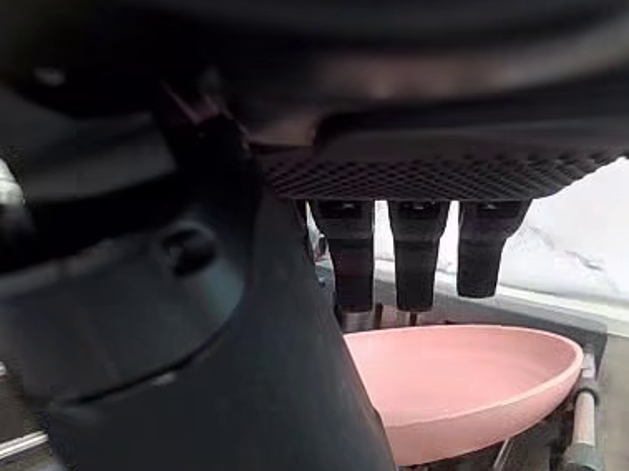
* **measured depth of the spot at pixel [62, 4]:** 48 mm
* **measured depth of the spot at pixel [561, 176]:** 75 mm
* **measured depth of the spot at pixel [133, 163]:** 55 mm
* **measured depth of the spot at pixel [224, 277]:** 56 mm
* **measured depth of the spot at pixel [594, 120]:** 58 mm
